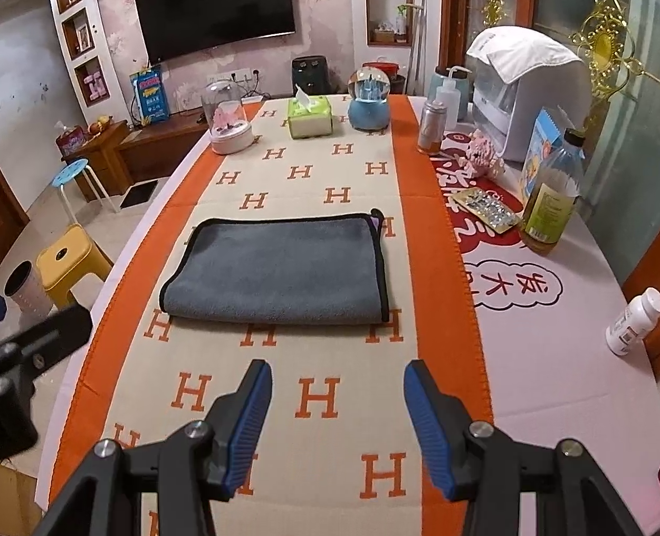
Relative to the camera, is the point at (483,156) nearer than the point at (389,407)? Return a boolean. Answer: false
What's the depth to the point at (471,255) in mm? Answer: about 444 mm
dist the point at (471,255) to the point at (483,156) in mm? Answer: about 228 mm
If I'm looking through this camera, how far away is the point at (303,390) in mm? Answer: about 330 mm
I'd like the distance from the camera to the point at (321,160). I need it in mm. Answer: about 640 mm
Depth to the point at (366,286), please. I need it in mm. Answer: about 389 mm
